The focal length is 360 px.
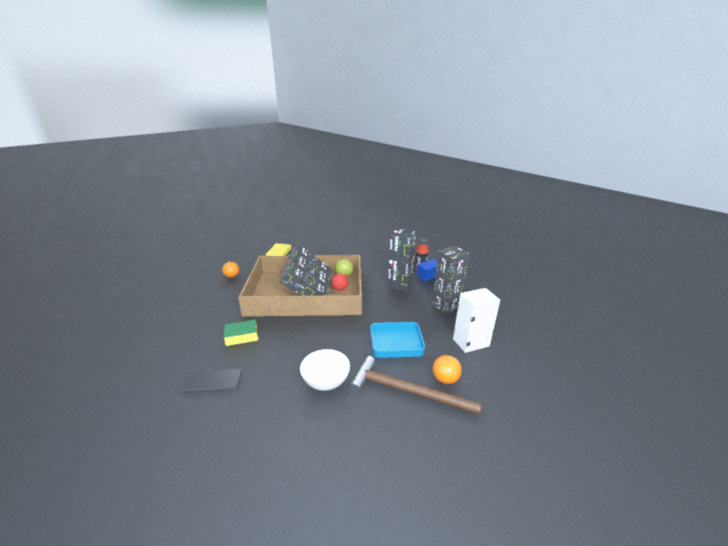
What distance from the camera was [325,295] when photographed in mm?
1220

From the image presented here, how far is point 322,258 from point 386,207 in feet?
2.81

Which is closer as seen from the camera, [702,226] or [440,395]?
[440,395]

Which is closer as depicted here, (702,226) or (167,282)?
(167,282)

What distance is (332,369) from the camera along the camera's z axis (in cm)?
98.7

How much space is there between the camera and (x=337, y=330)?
114.4 centimetres

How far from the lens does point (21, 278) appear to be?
1419mm

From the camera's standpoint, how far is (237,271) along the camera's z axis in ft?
4.66

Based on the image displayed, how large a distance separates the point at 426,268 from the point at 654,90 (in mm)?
2012

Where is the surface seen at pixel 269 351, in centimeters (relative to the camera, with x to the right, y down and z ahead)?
(-27.6, 23.1, 105.8)

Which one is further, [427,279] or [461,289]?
[427,279]

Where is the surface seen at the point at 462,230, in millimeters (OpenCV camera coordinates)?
(507, -217, 1855)

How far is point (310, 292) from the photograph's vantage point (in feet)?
3.98

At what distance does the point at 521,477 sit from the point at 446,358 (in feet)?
0.99

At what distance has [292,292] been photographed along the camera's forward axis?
1332 millimetres

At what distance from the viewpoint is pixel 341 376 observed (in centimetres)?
96.0

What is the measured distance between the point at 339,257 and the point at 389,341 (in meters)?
0.47
